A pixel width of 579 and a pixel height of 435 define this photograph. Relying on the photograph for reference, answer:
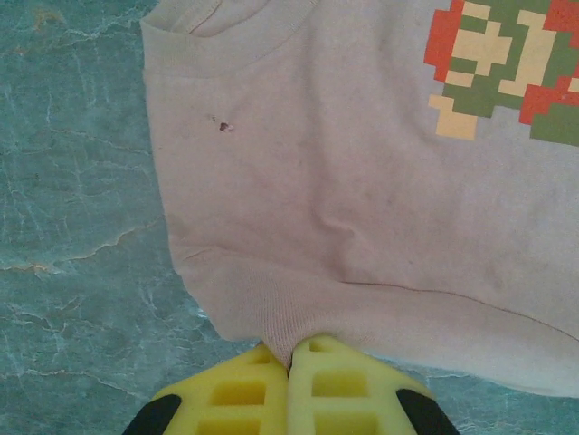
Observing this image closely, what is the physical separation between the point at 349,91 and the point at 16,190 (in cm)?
20.9

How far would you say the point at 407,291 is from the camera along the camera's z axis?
198 mm

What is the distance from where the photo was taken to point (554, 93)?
18.4 centimetres

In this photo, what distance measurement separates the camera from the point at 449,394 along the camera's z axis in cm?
21.1

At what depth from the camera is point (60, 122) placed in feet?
0.692

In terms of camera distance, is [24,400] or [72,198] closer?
[72,198]

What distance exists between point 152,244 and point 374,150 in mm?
141

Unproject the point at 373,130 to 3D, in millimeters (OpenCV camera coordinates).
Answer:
(48, -48, 192)

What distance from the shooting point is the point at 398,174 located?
0.194 metres

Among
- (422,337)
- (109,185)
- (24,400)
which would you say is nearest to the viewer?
(422,337)

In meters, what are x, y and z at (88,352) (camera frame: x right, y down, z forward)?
(-0.128, 0.087, 0.229)

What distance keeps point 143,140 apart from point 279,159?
0.268ft

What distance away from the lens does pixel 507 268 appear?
7.74 inches

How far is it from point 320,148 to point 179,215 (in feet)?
0.290

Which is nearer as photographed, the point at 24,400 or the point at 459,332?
the point at 459,332

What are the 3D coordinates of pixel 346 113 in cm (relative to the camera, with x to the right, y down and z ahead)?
(3.3, -5.6, 19.1)

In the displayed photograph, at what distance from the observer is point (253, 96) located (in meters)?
0.195

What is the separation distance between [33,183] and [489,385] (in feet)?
0.988

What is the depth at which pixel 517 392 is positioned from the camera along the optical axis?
20.7 cm

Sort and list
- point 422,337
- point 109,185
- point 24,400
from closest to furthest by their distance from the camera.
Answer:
point 422,337
point 109,185
point 24,400

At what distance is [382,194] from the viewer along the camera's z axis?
0.196 m

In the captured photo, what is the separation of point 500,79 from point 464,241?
0.088 meters

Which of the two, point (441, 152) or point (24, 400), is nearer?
point (441, 152)
